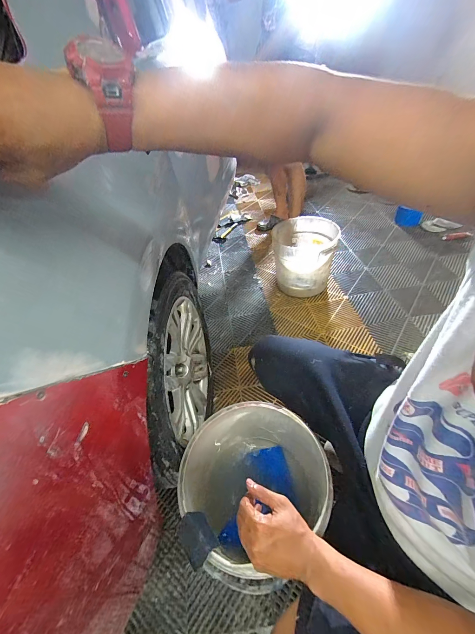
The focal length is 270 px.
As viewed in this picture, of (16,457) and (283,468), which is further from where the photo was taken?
(283,468)

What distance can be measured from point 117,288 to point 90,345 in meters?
0.098

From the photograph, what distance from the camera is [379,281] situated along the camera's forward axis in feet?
4.599

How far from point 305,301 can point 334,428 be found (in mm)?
854

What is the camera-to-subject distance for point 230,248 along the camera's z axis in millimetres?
1766

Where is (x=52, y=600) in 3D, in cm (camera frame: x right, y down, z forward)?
(-18.5, 28.4, 26.6)

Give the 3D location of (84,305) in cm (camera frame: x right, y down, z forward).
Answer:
(-18.4, -1.4, 32.0)

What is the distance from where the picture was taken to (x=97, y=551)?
32.1 cm

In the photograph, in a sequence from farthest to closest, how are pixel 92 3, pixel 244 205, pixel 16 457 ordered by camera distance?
pixel 244 205 → pixel 92 3 → pixel 16 457

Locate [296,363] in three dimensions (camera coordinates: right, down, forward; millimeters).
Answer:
(146, 116, 661)

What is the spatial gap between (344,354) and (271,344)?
0.602 feet

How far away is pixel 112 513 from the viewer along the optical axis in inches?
13.45

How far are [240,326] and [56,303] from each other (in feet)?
3.258

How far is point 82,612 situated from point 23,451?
0.235 m

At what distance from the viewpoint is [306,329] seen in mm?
1212

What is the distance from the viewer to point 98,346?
1.067 feet

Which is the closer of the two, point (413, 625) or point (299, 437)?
point (413, 625)

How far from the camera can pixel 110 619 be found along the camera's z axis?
1.241ft

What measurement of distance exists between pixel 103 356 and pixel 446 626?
0.470 m

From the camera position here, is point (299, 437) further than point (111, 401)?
Yes

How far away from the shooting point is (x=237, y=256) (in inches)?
67.38

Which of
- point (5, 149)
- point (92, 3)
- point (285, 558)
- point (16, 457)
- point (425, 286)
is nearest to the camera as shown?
point (5, 149)

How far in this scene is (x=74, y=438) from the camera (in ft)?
0.943
